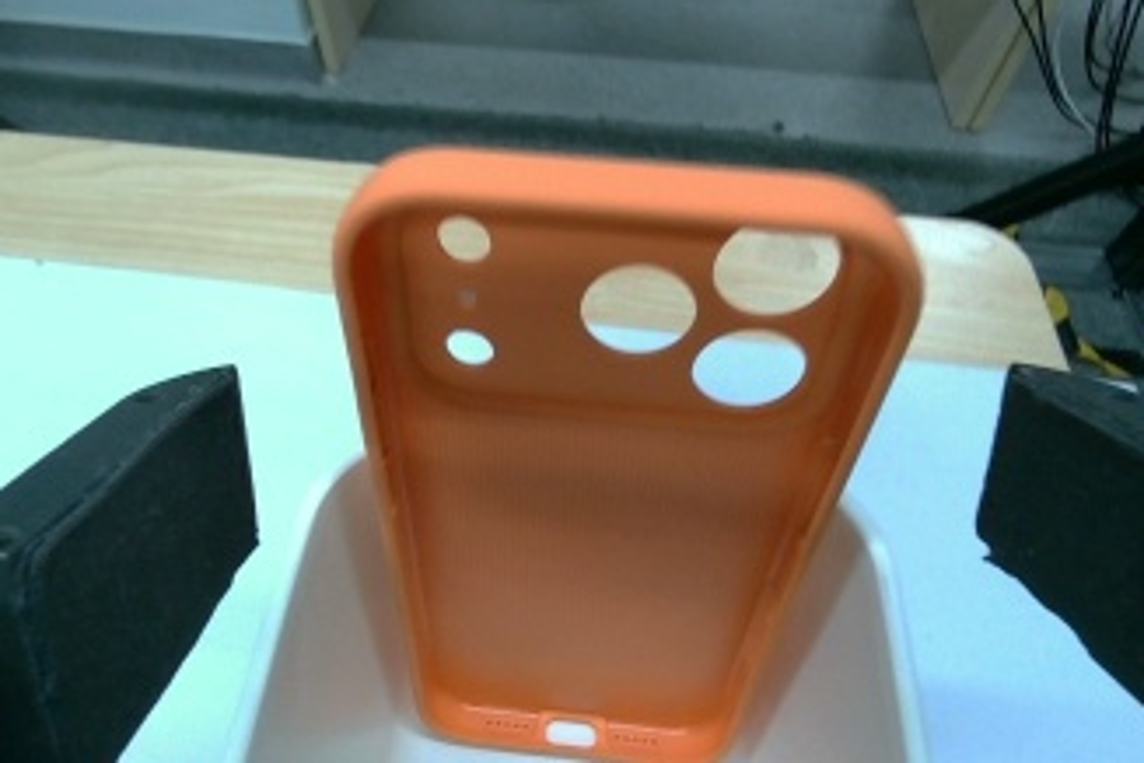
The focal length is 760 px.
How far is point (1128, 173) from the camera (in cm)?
98.0
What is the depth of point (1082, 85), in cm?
132.6
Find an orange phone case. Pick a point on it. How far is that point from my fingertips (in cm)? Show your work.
Where the fingertips would meet: at (604, 386), depth ≈ 11.2 cm
Orange phone case: at (610, 491), depth ≈ 12.4 cm
Forward = object depth − fingertip depth = 12.4 − 11.2 = 1.2 cm
Right of the fingertips ≈ 0.2 cm
Down from the fingertips ≈ 1.8 cm
Total distance = √(forward² + right² + down²) = √(1.2² + 0.2² + 1.8²) = 2.2 cm
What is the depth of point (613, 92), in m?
1.406
